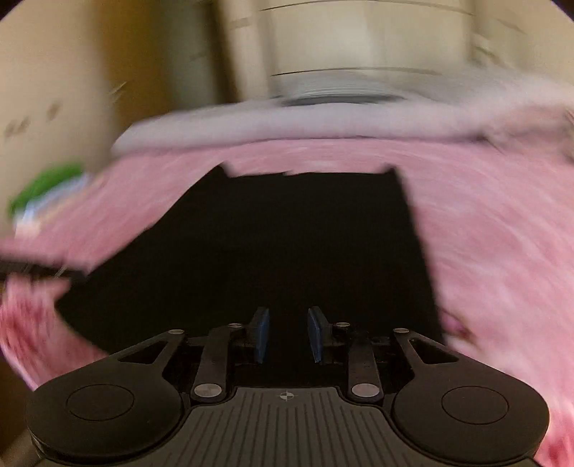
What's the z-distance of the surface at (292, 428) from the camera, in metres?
approx. 0.046 m
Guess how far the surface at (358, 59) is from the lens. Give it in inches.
approx. 65.1 in
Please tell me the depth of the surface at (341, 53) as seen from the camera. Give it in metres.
approx. 1.655 m
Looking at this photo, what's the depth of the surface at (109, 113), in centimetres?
approx. 155.3 cm
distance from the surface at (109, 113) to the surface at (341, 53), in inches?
approx. 73.9 in
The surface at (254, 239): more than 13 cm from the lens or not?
yes
